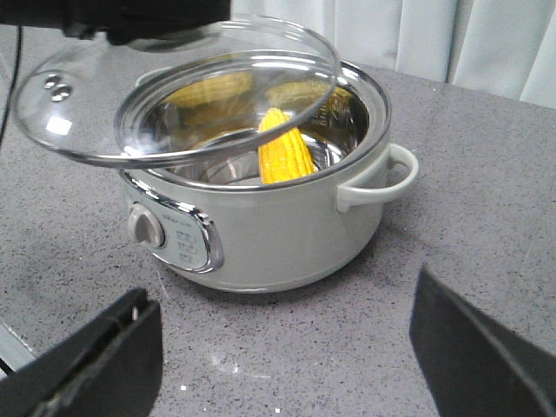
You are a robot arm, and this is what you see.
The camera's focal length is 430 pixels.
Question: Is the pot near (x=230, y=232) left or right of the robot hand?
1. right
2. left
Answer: 2

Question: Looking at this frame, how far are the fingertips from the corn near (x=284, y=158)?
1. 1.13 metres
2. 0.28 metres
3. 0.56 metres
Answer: 2

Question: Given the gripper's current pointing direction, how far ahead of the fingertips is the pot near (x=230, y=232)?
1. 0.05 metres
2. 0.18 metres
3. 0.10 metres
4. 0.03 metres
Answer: 2

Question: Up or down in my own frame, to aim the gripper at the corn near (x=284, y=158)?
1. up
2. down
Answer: 2

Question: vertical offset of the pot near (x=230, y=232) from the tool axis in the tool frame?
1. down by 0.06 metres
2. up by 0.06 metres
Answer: 1

